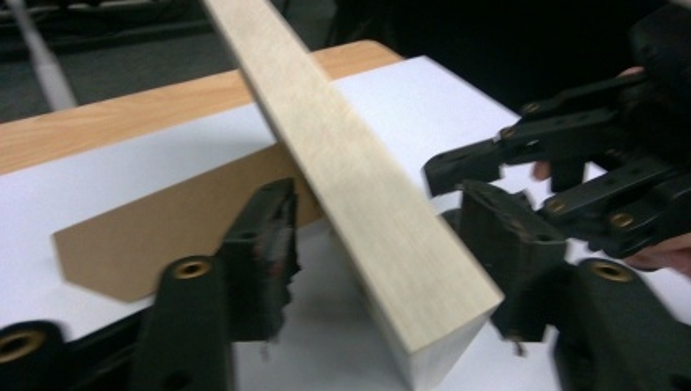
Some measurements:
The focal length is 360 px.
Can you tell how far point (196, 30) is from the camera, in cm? The depth is 172.1 cm.
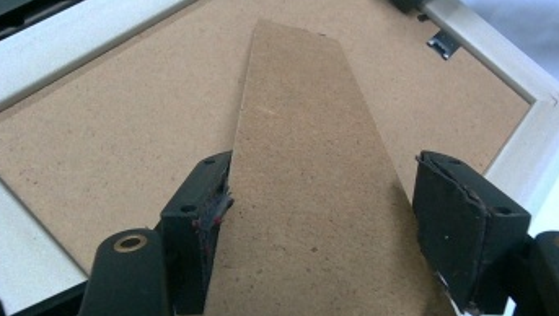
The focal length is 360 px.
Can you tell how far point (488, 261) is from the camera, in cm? The depth is 6.9 cm.
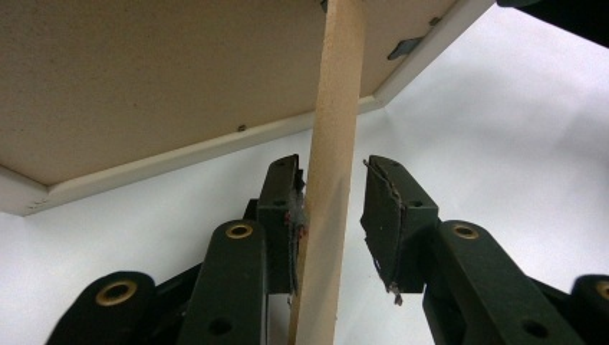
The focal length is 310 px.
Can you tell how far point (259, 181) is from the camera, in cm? The depth is 20.1 cm.
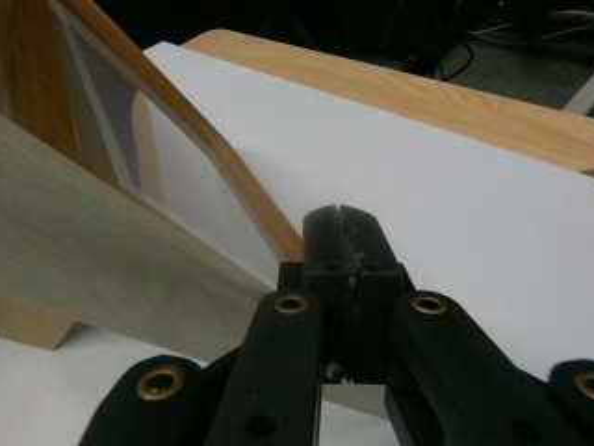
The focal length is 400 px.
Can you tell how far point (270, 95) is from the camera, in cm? The depth is 40.9 cm.
